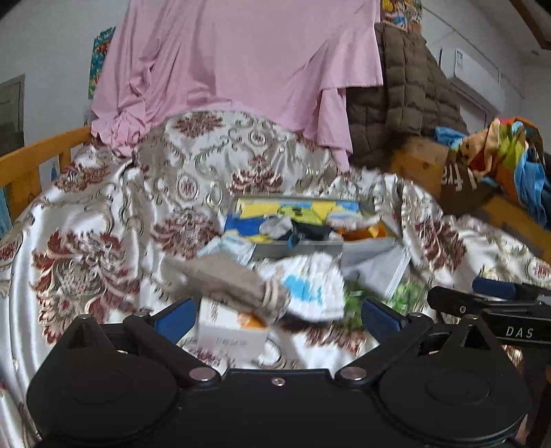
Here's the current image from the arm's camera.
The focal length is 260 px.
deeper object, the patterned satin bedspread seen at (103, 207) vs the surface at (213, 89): surface at (213, 89)
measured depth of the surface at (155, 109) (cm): 91
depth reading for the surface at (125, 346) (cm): 8
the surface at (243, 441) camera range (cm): 4
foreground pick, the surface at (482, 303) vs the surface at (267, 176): surface at (482, 303)
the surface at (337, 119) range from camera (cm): 88
